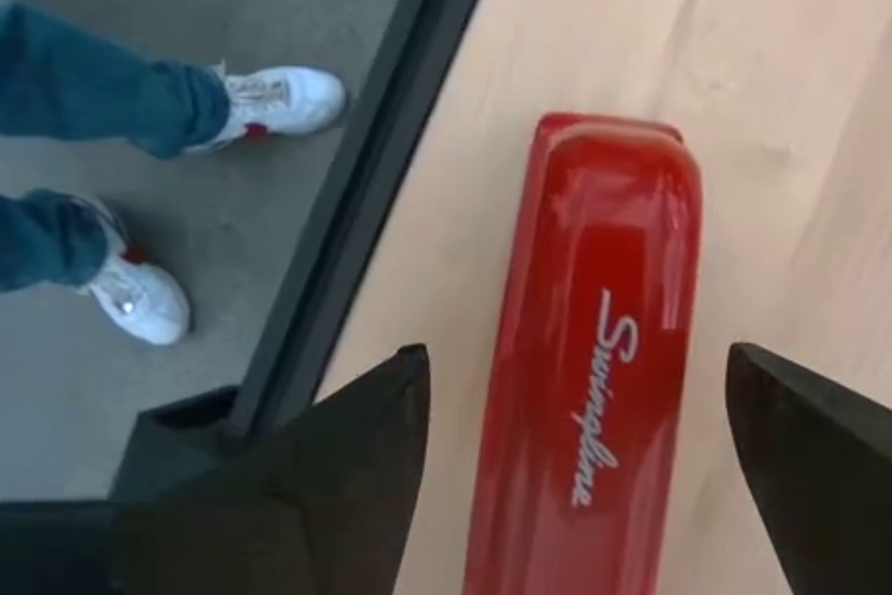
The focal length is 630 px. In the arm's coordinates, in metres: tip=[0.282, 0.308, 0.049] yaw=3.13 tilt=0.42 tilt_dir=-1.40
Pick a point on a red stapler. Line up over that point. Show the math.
Red stapler: pixel (588, 376)
Where the gripper would land: (586, 370)
Error right in the picture ≈ 0.000 m
Error up in the picture ≈ 0.000 m
Picture right, in the arm's axes = (cos(yaw), sin(yaw)) = (cos(3.13), sin(3.13)) = (-1.000, 0.012)
Picture up, in the arm's axes = (-sin(yaw), cos(yaw)) = (-0.012, -1.000)
Move = error right × picture right + error up × picture up = 0.000 × (-1.000, 0.012) + 0.000 × (-0.012, -1.000) = (0.000, 0.000) m
Goal = tip + move = (0.282, 0.308) + (0.000, 0.000) = (0.282, 0.308) m
Length of the move = √(0.000² + 0.000²) = 0.000 m
Lined up before the move (within 0.02 m)? 0.000 < 0.02, so yes
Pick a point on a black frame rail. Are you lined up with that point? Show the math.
Black frame rail: pixel (377, 165)
Where the gripper would land: (586, 370)
Error right in the picture ≈ -0.055 m
Error up in the picture ≈ 0.047 m
Picture right, in the arm's axes = (cos(yaw), sin(yaw)) = (cos(3.13), sin(3.13)) = (-1.000, 0.012)
Picture up, in the arm's axes = (-sin(yaw), cos(yaw)) = (-0.012, -1.000)
Move = error right × picture right + error up × picture up = -0.055 × (-1.000, 0.012) + 0.047 × (-0.012, -1.000) = (0.054, -0.048) m
Goal = tip + move = (0.282, 0.308) + (0.054, -0.048) = (0.336, 0.260) m
Length of the move = √(0.054² + (-0.048)²) = 0.072 m
Lined up (within 0.02 m)? 0.072 ≥ 0.02, so no
